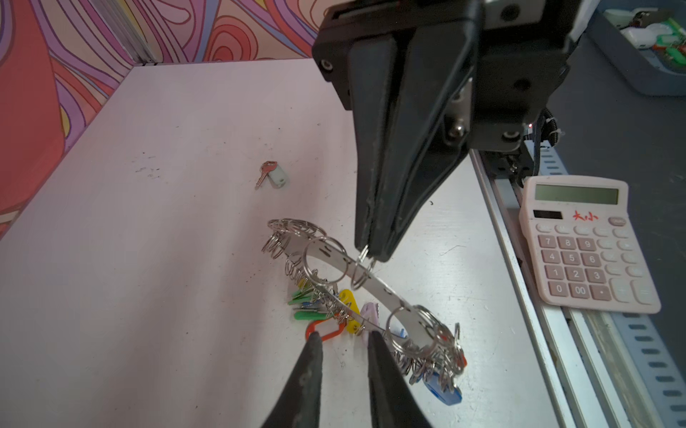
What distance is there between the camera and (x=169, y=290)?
0.304 m

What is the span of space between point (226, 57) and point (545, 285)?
0.792 m

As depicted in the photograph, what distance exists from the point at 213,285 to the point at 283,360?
12.6 centimetres

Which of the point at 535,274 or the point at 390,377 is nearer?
the point at 390,377

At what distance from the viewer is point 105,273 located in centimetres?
32.0

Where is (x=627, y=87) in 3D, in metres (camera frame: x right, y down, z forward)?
(0.535, -0.218, 0.452)

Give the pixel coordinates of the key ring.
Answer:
[382,289]

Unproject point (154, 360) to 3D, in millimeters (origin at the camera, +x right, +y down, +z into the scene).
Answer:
(-211, 157, 266)

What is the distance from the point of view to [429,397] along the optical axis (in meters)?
0.240

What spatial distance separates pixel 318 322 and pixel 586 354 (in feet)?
0.944

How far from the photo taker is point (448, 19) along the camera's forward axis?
0.277 ft

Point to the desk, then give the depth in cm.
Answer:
[148,259], 32.7 cm

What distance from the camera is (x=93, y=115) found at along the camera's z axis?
1.690ft

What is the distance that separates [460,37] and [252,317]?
0.305 metres

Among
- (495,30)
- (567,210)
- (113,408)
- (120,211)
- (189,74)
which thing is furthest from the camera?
(189,74)

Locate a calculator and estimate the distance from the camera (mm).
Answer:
(587, 245), 281 mm

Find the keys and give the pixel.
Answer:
(333, 307)

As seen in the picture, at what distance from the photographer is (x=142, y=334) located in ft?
0.920

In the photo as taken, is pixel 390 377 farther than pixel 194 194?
No

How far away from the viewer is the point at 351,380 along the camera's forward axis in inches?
9.82

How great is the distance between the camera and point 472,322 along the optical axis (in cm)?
27.1
